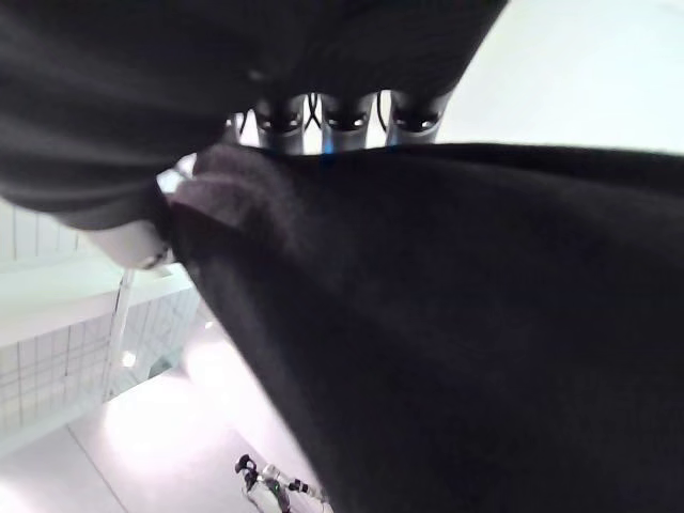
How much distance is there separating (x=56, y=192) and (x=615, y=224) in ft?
0.329

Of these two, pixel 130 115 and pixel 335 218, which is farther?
pixel 335 218

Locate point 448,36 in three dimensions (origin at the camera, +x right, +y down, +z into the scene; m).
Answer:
(0.022, -0.047, 0.065)

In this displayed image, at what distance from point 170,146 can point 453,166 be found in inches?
2.33

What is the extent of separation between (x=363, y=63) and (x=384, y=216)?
0.031 metres

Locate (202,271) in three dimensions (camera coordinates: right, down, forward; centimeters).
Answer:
(-3.8, -0.1, 9.6)

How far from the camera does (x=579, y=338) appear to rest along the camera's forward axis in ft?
0.185

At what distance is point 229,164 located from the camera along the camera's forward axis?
0.353ft

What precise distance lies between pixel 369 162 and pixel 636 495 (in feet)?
0.259

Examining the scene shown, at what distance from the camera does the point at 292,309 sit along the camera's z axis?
3.02 inches

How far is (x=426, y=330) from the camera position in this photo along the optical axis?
6.5 cm

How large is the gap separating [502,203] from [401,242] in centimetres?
2.2

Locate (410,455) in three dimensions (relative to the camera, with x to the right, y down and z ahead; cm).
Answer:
(1.3, 3.1, 5.8)

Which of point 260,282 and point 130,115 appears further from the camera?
point 260,282

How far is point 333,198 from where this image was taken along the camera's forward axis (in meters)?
0.083

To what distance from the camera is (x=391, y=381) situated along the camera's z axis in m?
0.064

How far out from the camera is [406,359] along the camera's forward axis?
0.065m

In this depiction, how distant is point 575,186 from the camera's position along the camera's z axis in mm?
65

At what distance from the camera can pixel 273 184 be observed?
93mm
